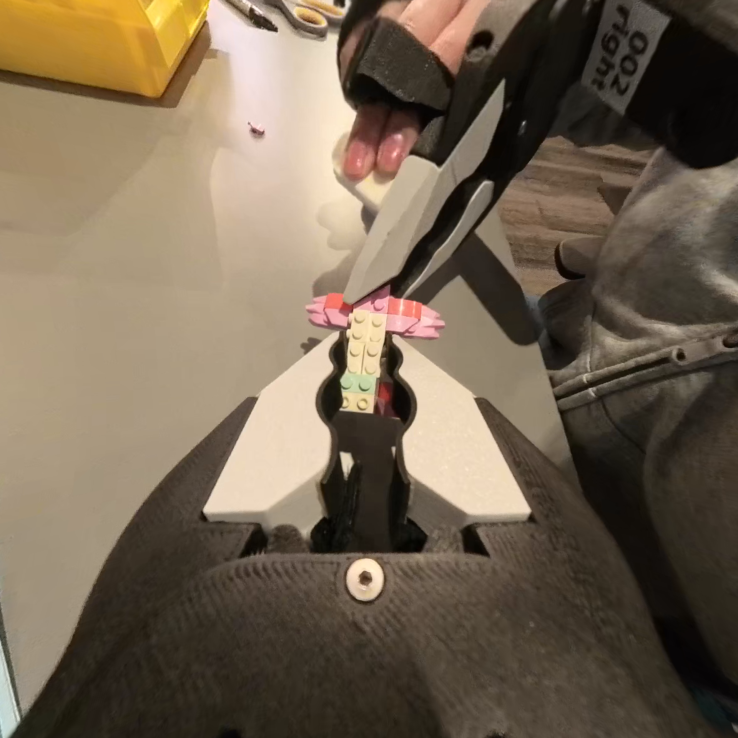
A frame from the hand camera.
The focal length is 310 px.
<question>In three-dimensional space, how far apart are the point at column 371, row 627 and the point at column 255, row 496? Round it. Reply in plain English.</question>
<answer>Straight-line distance, the point at column 371, row 627 to the point at column 255, row 496: 3cm.</answer>
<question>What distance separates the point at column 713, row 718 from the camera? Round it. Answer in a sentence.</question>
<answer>The distance between the camera and the point at column 713, row 718 comes out to 16cm.</answer>
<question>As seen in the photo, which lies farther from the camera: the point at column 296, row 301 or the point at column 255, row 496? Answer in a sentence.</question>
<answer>Measured from the camera, the farther of the point at column 296, row 301 and the point at column 255, row 496 is the point at column 296, row 301.</answer>
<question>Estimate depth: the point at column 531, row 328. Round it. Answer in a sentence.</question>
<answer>The depth of the point at column 531, row 328 is 23cm.</answer>
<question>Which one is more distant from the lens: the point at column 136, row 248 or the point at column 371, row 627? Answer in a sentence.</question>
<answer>Between the point at column 136, row 248 and the point at column 371, row 627, the greater distance from the camera belongs to the point at column 136, row 248.</answer>
